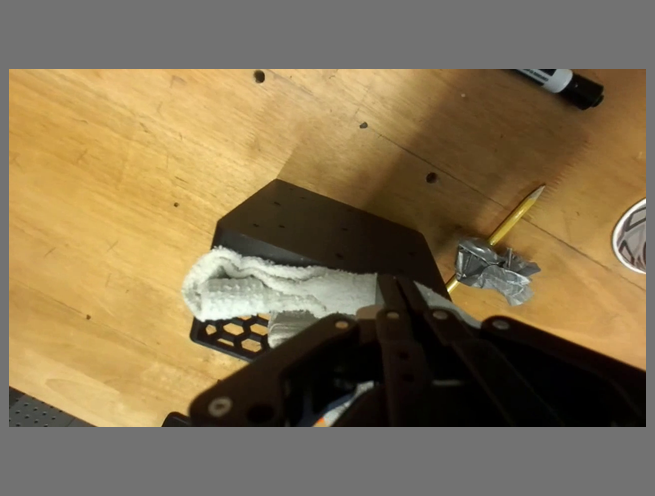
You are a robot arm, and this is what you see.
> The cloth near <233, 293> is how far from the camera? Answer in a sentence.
The scene depth at the cloth near <233, 293> is 0.173 meters.
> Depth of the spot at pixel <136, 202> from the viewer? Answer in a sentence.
The spot at pixel <136, 202> lies at roughly 0.335 meters from the camera.
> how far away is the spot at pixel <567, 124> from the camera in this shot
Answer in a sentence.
The spot at pixel <567, 124> is at a depth of 0.275 meters.
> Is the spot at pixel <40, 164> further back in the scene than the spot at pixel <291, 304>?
yes
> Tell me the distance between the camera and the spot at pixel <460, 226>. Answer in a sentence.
The spot at pixel <460, 226> sits 0.311 meters from the camera.
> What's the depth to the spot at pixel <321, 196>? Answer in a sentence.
The distance from the camera to the spot at pixel <321, 196> is 0.311 meters.
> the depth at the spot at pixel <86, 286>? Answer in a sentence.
Along the camera's viewing axis, the spot at pixel <86, 286> is 0.373 meters out.
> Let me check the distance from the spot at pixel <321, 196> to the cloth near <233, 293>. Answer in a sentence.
Measured point to point, the spot at pixel <321, 196> and the cloth near <233, 293> are 0.158 meters apart.
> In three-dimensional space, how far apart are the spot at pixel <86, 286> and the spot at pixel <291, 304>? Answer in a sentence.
The segment joining the spot at pixel <86, 286> and the spot at pixel <291, 304> has a length of 0.292 meters.
